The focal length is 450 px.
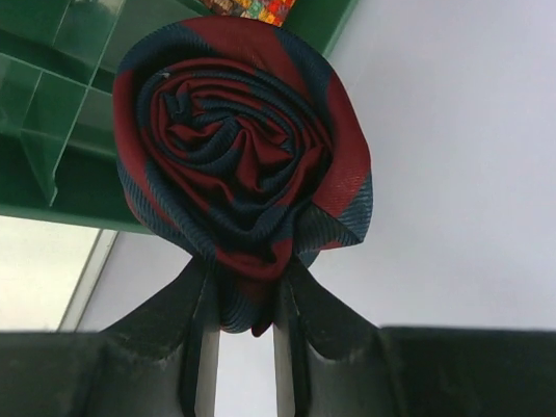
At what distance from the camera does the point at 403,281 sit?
0.724 ft

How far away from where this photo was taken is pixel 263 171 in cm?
12.4

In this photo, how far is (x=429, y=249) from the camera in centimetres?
21.4

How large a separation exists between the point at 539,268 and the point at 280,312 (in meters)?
0.143

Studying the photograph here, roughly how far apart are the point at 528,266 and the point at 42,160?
23.1cm

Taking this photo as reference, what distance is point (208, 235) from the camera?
11.6 cm

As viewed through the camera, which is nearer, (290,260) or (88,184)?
(290,260)

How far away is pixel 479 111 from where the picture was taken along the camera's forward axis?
208 mm

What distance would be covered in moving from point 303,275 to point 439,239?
123 millimetres

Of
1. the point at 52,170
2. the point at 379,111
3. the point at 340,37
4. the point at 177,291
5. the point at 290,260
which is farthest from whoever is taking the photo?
the point at 340,37

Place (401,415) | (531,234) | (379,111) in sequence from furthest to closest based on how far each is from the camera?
(379,111)
(531,234)
(401,415)

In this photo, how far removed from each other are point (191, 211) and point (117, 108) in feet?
0.115

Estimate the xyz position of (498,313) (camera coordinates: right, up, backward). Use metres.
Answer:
(0.091, -0.043, -0.192)

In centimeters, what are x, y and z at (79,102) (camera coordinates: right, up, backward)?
(-9.2, 4.9, -20.2)

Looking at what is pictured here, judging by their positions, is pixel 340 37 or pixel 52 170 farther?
pixel 340 37

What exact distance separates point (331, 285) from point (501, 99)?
123mm

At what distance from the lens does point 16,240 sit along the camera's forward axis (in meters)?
0.293

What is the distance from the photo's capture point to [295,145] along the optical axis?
0.125 meters

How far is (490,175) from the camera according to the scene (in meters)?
0.201

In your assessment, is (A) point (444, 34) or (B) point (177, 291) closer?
(B) point (177, 291)

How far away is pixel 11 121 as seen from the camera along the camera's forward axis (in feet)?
0.817

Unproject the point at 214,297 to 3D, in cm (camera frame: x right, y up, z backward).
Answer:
(-1.5, -2.0, -10.3)

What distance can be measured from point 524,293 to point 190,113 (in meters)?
0.151
